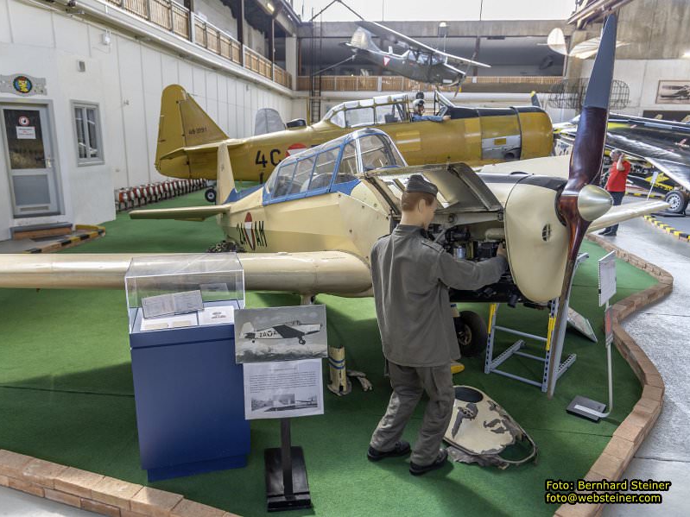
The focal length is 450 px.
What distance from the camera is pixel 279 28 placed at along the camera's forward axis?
32780mm

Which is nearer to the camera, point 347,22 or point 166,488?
point 166,488

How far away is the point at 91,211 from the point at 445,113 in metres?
8.53

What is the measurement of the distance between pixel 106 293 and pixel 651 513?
20.5ft

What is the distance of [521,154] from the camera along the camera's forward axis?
1057 cm

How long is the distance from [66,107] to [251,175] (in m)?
4.45

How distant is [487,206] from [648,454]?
2081 mm

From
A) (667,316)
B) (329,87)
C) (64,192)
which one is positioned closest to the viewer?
(667,316)

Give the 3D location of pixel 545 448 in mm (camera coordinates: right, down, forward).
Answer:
(1403, 1333, 3239)

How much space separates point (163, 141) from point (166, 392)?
1152 cm

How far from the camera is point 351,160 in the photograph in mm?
4705

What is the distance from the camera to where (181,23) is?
1565 centimetres

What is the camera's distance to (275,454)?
9.83ft

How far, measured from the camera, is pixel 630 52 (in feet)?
83.1

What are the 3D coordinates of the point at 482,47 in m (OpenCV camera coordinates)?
(10.83, -16.66, 36.31)

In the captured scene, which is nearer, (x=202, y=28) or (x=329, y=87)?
(x=202, y=28)

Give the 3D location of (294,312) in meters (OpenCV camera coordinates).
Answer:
(-0.28, 0.30, 2.48)

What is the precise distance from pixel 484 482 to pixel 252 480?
1.45 meters

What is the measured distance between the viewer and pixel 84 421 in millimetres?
3344

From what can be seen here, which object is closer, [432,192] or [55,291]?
[432,192]

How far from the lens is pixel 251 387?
2442mm

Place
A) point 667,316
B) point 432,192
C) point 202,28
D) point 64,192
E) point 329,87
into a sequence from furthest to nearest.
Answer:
1. point 329,87
2. point 202,28
3. point 64,192
4. point 667,316
5. point 432,192

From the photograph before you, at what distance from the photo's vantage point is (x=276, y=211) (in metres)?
5.50
